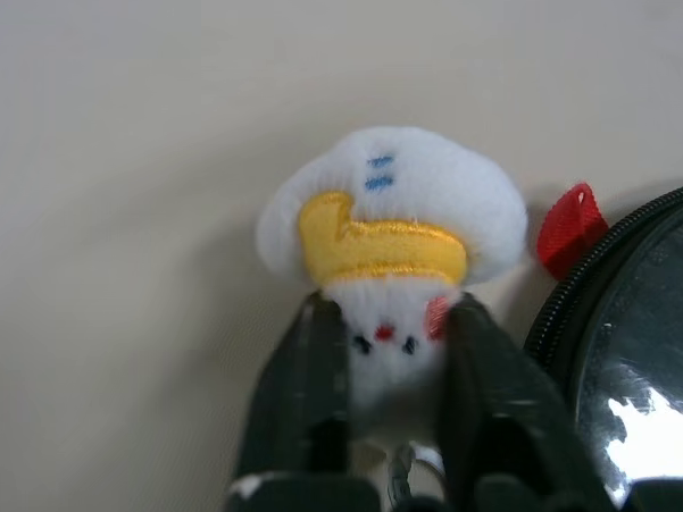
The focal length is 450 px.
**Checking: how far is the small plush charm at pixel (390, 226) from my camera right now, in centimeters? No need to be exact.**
Around 8 centimeters

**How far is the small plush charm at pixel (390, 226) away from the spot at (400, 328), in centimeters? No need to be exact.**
Around 2 centimeters

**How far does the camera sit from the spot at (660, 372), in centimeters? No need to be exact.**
Around 11 centimeters

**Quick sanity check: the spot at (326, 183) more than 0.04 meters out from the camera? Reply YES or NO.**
YES

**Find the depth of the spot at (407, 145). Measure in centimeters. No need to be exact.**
Around 9 centimeters

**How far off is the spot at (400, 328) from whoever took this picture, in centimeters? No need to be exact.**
Around 8 centimeters

